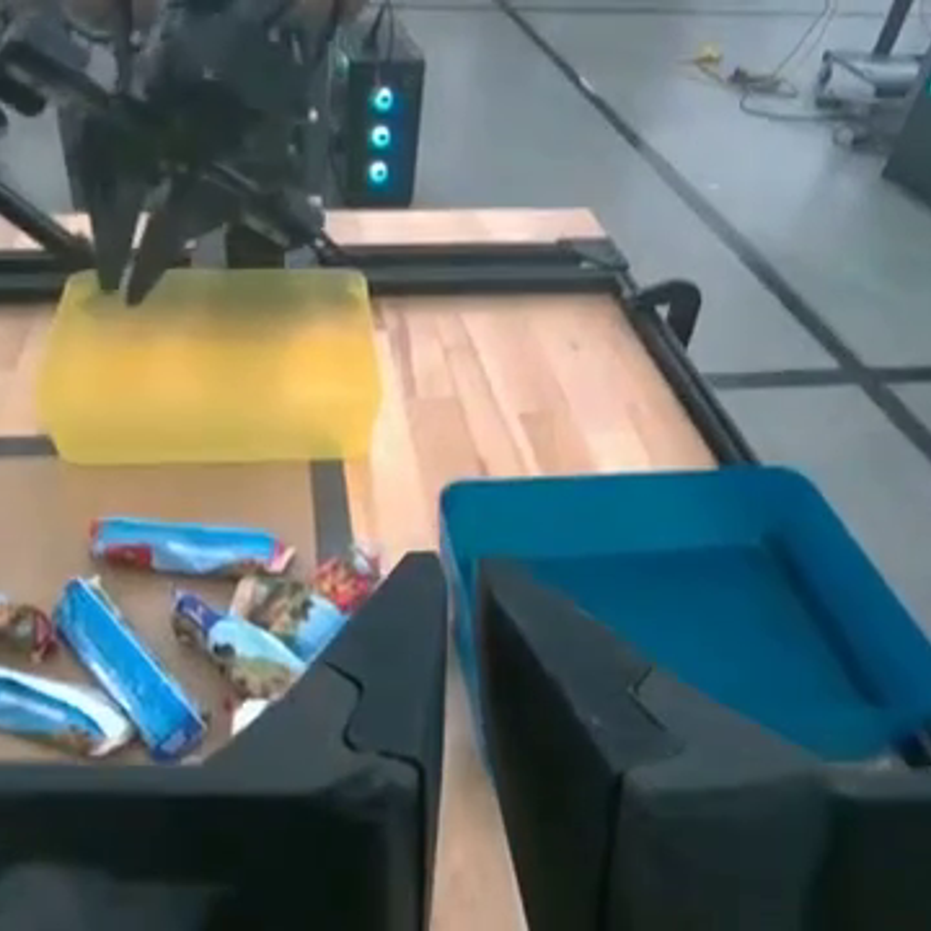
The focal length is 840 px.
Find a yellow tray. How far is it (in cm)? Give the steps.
Location: (221, 373)
Edges: (42, 369), (375, 362)
Span in the image = sqrt((375 - 42)**2 + (369 - 362)**2) = 333 px
True span ~ 25.6 cm
Distance = focal length * true span / span in the image = 840 * 25.6 / 333 = 64.6 cm
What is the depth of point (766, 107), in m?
3.856
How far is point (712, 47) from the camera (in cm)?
446.0
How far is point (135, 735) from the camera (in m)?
0.464
